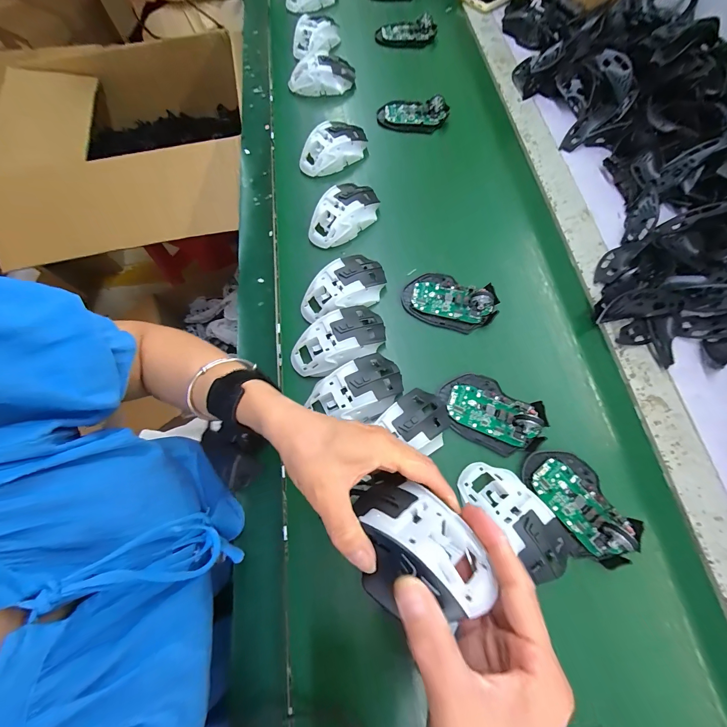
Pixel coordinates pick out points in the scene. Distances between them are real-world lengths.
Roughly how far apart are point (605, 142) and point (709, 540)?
556 mm

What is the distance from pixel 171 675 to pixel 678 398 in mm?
531

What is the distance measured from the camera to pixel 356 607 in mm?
320

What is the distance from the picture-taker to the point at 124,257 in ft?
4.133

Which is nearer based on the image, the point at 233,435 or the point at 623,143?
the point at 233,435

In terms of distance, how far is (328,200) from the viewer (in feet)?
1.436

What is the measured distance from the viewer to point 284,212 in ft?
1.626

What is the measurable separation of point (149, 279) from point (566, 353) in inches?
59.39

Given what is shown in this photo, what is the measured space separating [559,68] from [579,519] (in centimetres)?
70.9

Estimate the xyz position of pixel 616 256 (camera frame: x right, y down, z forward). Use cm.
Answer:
(34.2, -14.5, 43.2)

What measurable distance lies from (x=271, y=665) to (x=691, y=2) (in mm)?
1069

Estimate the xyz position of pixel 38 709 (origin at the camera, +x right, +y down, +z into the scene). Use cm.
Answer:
(-14.4, 15.4, 14.2)

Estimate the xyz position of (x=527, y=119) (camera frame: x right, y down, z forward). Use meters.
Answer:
(0.279, -0.416, 0.543)

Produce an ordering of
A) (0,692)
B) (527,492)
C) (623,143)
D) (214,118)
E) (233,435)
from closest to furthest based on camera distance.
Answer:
1. (0,692)
2. (233,435)
3. (527,492)
4. (623,143)
5. (214,118)

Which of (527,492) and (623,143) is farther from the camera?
(623,143)

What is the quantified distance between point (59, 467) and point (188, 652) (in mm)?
145

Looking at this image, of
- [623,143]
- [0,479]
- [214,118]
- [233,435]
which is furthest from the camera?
[214,118]

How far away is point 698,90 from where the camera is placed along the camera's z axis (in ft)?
1.540

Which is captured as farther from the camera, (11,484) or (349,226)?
(349,226)

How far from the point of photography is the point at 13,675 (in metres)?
0.139

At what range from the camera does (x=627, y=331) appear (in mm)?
385

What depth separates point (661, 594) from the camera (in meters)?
0.307

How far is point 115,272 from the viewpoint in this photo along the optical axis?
130.0 cm
